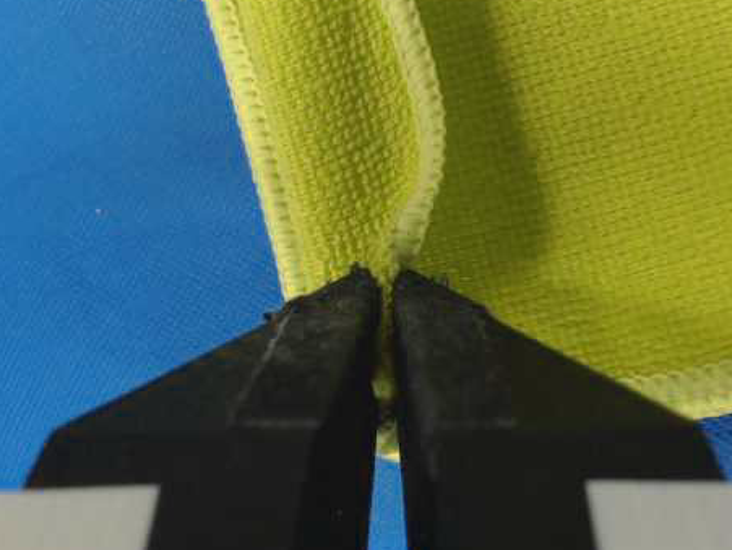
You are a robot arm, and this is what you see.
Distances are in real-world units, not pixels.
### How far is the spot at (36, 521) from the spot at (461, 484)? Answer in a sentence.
The distance from the spot at (36, 521) to the spot at (461, 484) is 3.1 centimetres.

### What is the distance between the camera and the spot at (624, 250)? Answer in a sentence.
The picture puts the spot at (624, 250) at a depth of 17.2 centimetres.

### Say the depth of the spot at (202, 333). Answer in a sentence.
The z-distance from the camera to the spot at (202, 333) is 22.0 centimetres.

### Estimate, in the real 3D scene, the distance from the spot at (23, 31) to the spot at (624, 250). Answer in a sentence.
Between the spot at (23, 31) and the spot at (624, 250), the distance is 13.8 centimetres.

